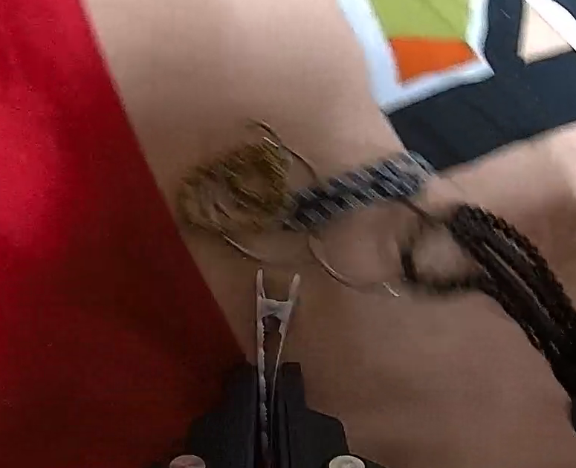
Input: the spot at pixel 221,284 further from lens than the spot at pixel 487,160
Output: nope
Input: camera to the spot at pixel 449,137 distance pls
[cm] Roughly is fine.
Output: The camera is 19 cm from the spot at pixel 449,137.
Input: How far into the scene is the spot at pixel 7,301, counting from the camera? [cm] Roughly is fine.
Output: Depth: 9 cm.
